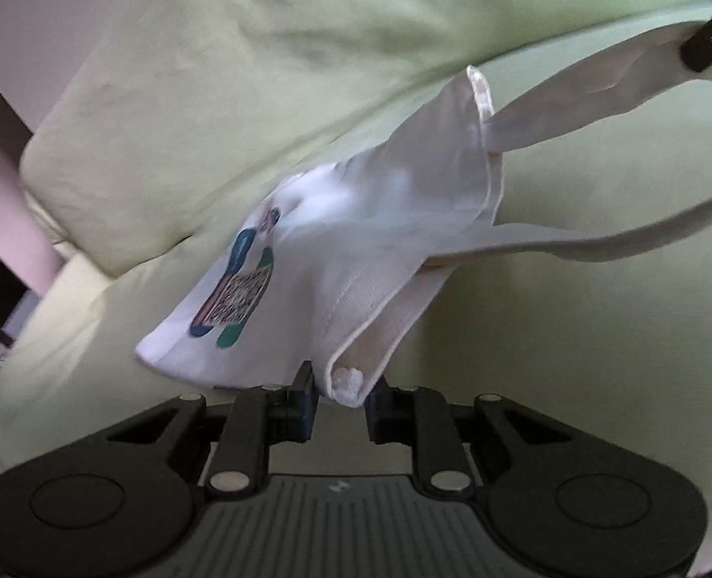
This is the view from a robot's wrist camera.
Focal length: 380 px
please estimate depth for the spot at <554, 342>
Reply in plain English.
That's 7.5 in.
The spot at <534, 218> — depth? Reply in plain English.
It's roughly 10.4 in from the lens.
Compute the depth of the spot at <89, 117> in camera coordinates. Reply in plain English.
I'd estimate 19.5 in.
please estimate depth for the spot at <264, 475>
Reply in plain English.
The camera is 2.6 in from the spot at <264, 475>.
How far does the camera sit from the spot at <404, 34>? Reply in plain English.
17.9 in.
Estimate how far from the lens the spot at <531, 350> is. Reply in plain English.
Looks like 7.6 in.
Estimate the true distance between the spot at <89, 117> and the spot at <531, 350>. Reply in plain English.
~28.8 in
